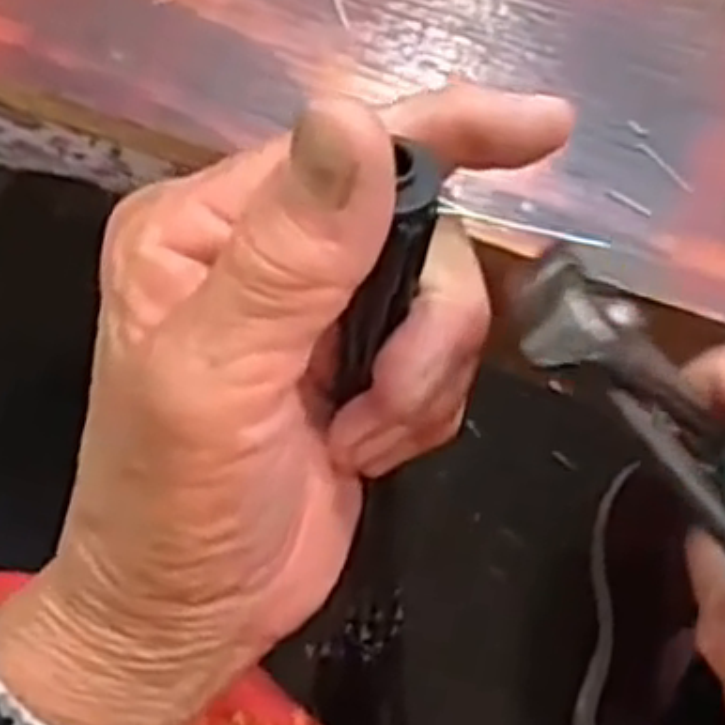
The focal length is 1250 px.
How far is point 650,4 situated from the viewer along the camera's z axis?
36.3cm

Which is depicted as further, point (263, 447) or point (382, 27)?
point (382, 27)

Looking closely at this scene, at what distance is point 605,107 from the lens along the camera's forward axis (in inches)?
13.86

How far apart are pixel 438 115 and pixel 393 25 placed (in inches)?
5.51

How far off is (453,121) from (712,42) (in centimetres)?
15.8

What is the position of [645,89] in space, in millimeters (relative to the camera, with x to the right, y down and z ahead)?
(81, -78, 352)

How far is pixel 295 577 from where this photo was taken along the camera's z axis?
258 mm

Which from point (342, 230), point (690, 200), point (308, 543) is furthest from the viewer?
point (690, 200)

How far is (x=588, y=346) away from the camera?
0.704ft

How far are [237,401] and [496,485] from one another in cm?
62.1

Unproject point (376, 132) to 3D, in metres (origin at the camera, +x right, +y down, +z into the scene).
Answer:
(0.002, -0.036, 0.197)

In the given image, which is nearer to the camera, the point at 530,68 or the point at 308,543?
the point at 308,543

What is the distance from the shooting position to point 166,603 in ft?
0.781

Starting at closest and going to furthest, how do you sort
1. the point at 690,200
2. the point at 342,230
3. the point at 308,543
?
1. the point at 342,230
2. the point at 308,543
3. the point at 690,200

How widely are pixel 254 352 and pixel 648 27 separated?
205 mm

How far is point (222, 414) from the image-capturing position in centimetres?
21.2

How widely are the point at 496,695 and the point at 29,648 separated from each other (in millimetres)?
595

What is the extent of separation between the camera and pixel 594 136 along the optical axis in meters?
0.349

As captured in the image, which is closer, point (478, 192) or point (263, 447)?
point (263, 447)

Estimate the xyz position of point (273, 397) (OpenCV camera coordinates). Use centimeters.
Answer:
(-1.5, 0.6, 21.6)

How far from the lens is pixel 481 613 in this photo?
81.4 cm

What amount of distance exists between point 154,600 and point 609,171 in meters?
0.181

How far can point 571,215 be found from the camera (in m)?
0.339
